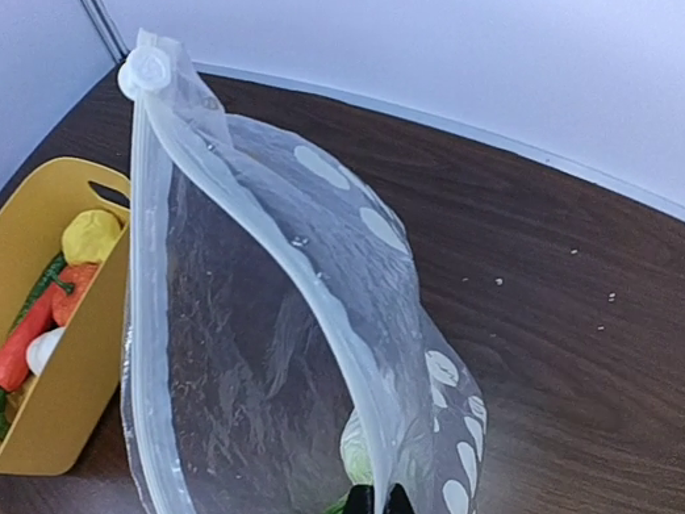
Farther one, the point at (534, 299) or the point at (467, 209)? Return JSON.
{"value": "point at (467, 209)"}
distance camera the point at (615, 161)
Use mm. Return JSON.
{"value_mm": 421}
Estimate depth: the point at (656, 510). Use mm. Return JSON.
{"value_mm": 263}
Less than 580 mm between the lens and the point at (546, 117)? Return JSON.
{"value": true}
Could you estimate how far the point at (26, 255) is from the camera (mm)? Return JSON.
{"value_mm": 440}
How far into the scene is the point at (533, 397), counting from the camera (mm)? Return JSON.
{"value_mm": 336}
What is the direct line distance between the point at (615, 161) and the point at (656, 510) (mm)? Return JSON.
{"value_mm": 360}
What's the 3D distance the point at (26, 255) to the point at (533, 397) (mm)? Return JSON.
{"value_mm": 557}
